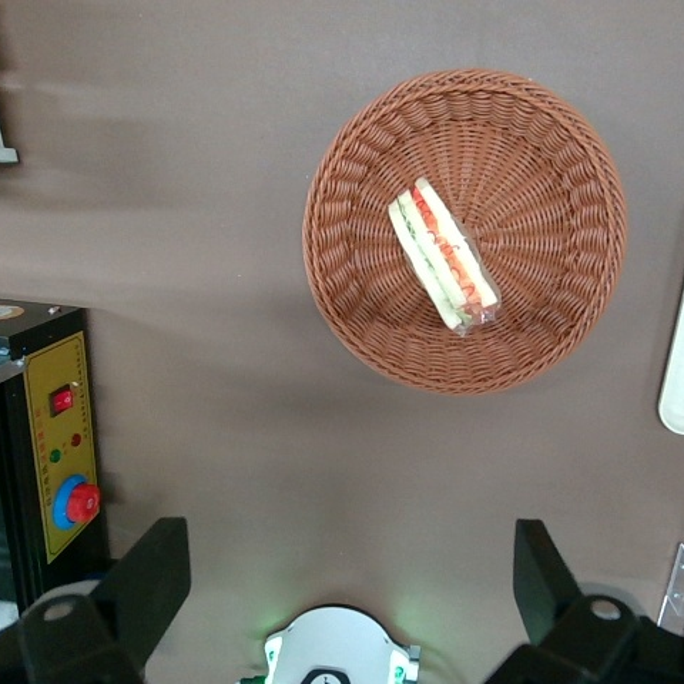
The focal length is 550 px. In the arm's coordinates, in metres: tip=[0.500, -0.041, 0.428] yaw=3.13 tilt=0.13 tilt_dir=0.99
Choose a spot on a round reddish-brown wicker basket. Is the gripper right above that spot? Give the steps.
Round reddish-brown wicker basket: pixel (550, 185)
Where the gripper would land: (411, 289)
Gap right in the picture ≈ 0.133 m
Gap up in the picture ≈ 0.099 m
Picture right, in the arm's axes = (cos(yaw), sin(yaw)) = (cos(3.13), sin(3.13)) = (-1.000, 0.012)
Picture up, in the arm's axes = (-sin(yaw), cos(yaw)) = (-0.012, -1.000)
Move = gap right × picture right + gap up × picture up = 0.133 × (-1.000, 0.012) + 0.099 × (-0.012, -1.000) = (-0.134, -0.097) m
Goal = tip + move = (0.500, -0.041) + (-0.134, -0.097) = (0.366, -0.138) m
Distance to move = √((-0.134)² + (-0.097)²) = 0.165 m
Lined up (within 0.02 m)? 0.165 ≥ 0.02, so no
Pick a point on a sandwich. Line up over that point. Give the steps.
Sandwich: pixel (442, 257)
Where the gripper would land: (411, 289)
Gap right in the picture ≈ 0.030 m
Gap up in the picture ≈ 0.040 m
Picture right, in the arm's axes = (cos(yaw), sin(yaw)) = (cos(3.13), sin(3.13)) = (-1.000, 0.012)
Picture up, in the arm's axes = (-sin(yaw), cos(yaw)) = (-0.012, -1.000)
Move = gap right × picture right + gap up × picture up = 0.030 × (-1.000, 0.012) + 0.040 × (-0.012, -1.000) = (-0.030, -0.040) m
Goal = tip + move = (0.500, -0.041) + (-0.030, -0.040) = (0.470, -0.081) m
Distance to move = √((-0.030)² + (-0.040)²) = 0.050 m
Lined up before the move (within 0.02 m)? 0.050 ≥ 0.02, so no
